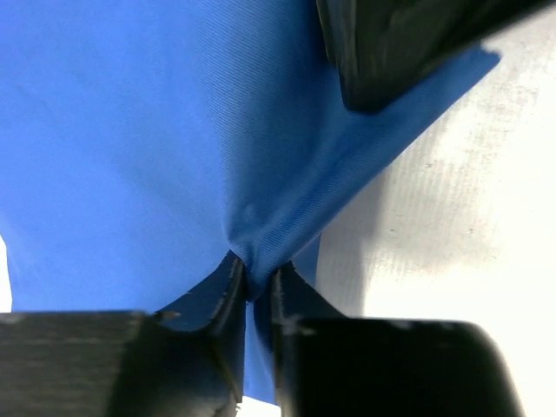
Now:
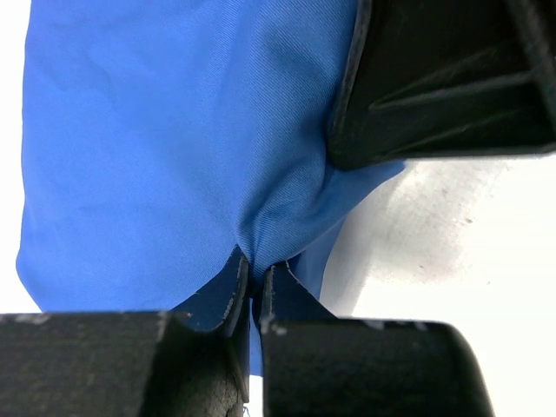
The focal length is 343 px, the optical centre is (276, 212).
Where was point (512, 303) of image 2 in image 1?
[505, 248]
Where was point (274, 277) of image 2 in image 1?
on the gripper
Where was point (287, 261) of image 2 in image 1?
on the gripper
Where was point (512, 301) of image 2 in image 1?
[505, 245]
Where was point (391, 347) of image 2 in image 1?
on the gripper
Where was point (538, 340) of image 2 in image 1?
[547, 284]
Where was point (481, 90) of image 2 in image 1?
moved
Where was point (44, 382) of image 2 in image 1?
on the gripper
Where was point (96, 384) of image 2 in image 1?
on the gripper
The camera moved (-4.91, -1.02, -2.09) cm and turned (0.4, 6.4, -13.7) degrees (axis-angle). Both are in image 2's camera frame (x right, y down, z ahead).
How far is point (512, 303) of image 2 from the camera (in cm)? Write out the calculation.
Match in image 1: (505, 248)
Lens distortion: small
Without the rotation = (505, 248) rotated by (-0.4, -6.4, 13.7) degrees = (440, 294)
Shift in x = 440 − 512 = -72 px
Pixels from centre = 440 − 276 = 164 px
Depth = (focal length × move right − pixels from centre × move ahead) ÷ shift = (343 × (-4.91) − 164 × (-2.09)) ÷ (-72) = (-1684.13 − (-342.76)) ÷ (-72) = -1341.37 ÷ (-72) = 18.6 cm
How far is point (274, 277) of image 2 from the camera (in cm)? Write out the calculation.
Match in image 1: it moves with the camera, so can't triangulate
Depth by eye ≈ 10.2 cm
